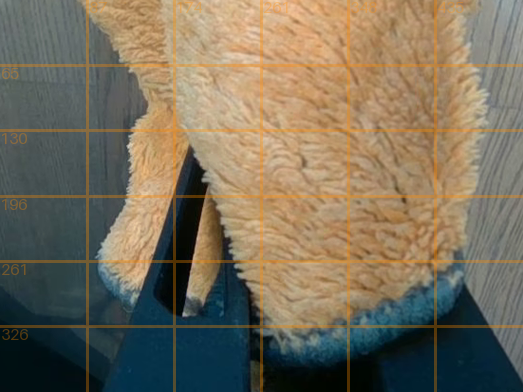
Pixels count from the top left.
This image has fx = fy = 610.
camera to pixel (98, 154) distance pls 442 millimeters
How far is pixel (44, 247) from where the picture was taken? 483 millimeters
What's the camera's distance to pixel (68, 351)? 531 millimeters
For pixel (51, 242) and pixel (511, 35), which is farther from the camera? pixel (51, 242)
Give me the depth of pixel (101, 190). 457 millimeters
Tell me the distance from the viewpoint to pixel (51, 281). 498 millimeters
